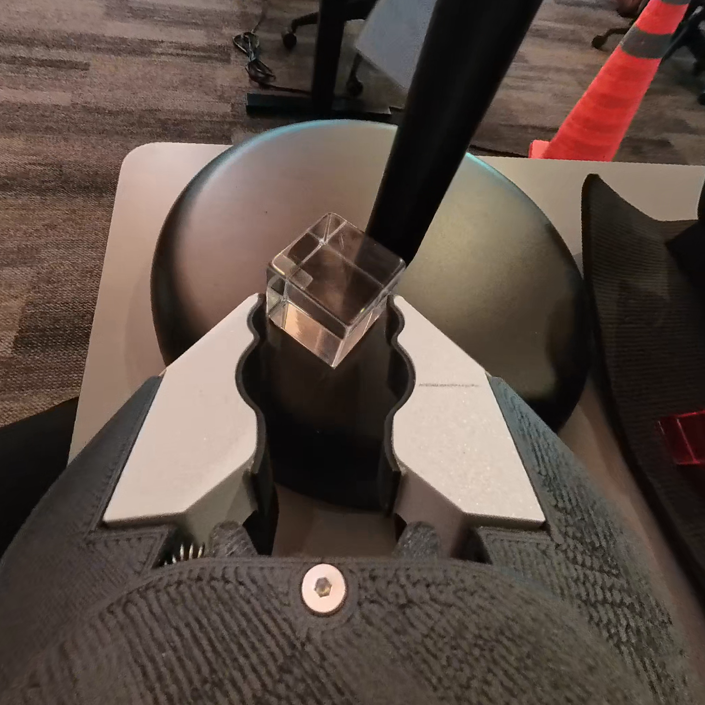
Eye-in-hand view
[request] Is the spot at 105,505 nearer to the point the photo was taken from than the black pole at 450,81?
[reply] Yep.
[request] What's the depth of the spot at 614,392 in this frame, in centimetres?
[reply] 20.9 cm.
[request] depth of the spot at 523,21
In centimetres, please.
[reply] 10.1 cm.
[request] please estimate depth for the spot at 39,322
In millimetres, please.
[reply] 839 mm.
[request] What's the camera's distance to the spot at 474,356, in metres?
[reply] 0.178 m.
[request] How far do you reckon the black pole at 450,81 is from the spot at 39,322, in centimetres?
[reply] 106.9 cm.
